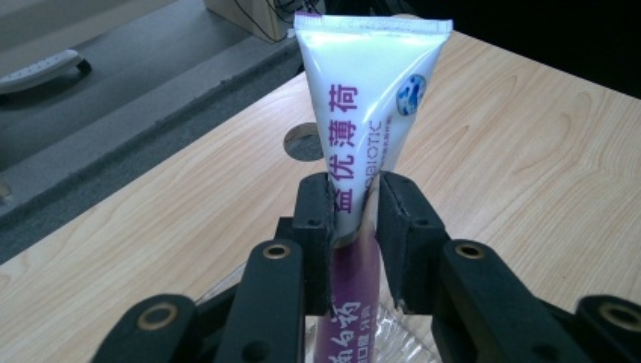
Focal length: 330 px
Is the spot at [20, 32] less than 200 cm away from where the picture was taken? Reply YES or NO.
YES.
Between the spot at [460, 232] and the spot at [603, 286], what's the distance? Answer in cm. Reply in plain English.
Taking depth into account, the spot at [460, 232] and the spot at [603, 286] are 9.2 cm apart.
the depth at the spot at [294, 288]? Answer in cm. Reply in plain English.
Measured from the camera, the spot at [294, 288] is 6.1 cm away.
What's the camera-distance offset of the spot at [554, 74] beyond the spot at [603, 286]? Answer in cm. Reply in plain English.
The range offset of the spot at [554, 74] beyond the spot at [603, 286] is 12.6 cm.
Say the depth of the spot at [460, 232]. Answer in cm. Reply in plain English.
From the look of it, the spot at [460, 232] is 24.3 cm from the camera.
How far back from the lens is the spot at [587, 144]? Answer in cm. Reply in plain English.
The photo places the spot at [587, 144] at a depth of 28.3 cm.
